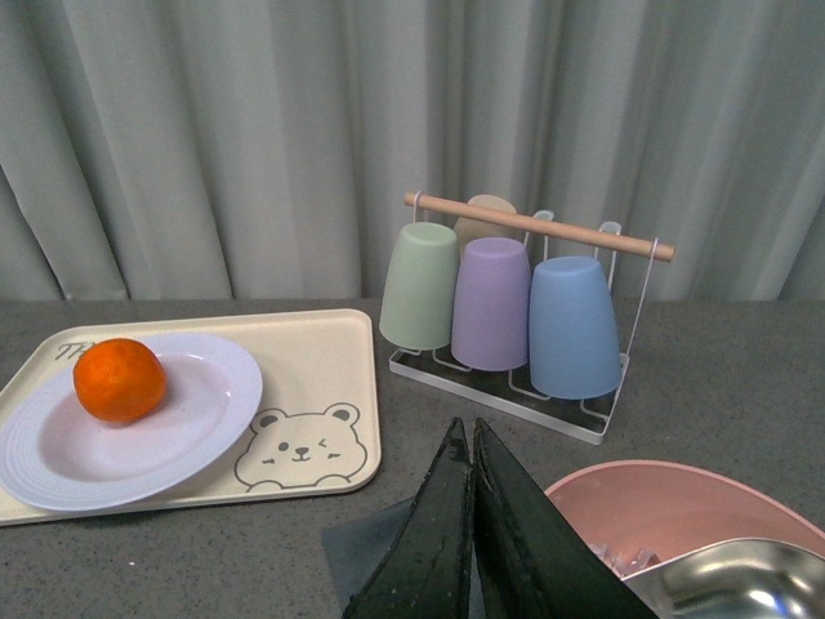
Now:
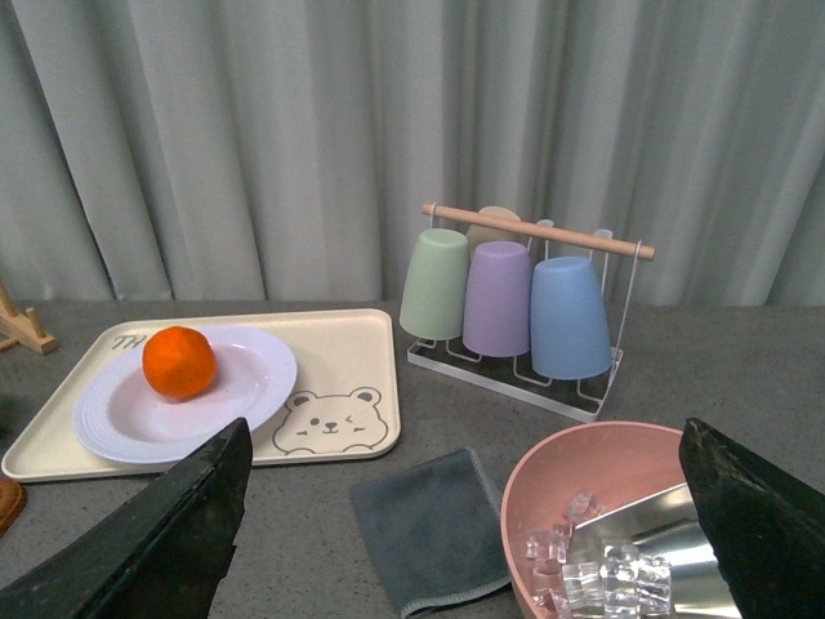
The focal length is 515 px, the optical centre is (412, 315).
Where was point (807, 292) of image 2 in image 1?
[823, 285]
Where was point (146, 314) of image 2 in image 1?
[97, 316]
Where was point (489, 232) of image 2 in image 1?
[480, 226]
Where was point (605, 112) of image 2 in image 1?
[610, 87]
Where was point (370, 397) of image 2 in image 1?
[347, 416]
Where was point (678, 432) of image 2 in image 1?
[706, 473]
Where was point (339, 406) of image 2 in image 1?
[312, 427]
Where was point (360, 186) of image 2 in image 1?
[334, 172]
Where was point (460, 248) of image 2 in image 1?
[448, 245]
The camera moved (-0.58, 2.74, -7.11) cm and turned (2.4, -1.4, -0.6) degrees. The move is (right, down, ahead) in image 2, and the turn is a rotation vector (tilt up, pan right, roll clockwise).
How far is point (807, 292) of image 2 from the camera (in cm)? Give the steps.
In image 1: (823, 285)
Lens distortion: small
Without the rotation = (823, 285) rotated by (-2.4, 1.4, 0.6) degrees = (844, 311)
Disparity in x = 844 - 807 = 37 px
Pixels from centre = 844 - 412 = 432 px
Depth = (focal length × move right - pixels from centre × move ahead) / disparity = (515 × (-0.58) - 432 × (-7.11)) / 37 = (-298.7 - (-3071.52)) / 37 = 2772.82 / 37 = 74.9 cm
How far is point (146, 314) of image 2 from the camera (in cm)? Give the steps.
In image 1: (97, 316)
Lens distortion: small
Without the rotation = (97, 316) rotated by (-2.4, 1.4, 0.6) degrees = (114, 334)
Disparity in x = 114 - 146 = -32 px
Pixels from centre = 114 - 412 = -298 px
Depth = (focal length × move right - pixels from centre × move ahead) / disparity = (515 × (-0.58) - (-298) × (-7.11)) / (-32) = (-298.7 - 2118.78) / (-32) = -2417.48 / (-32) = 75.5 cm
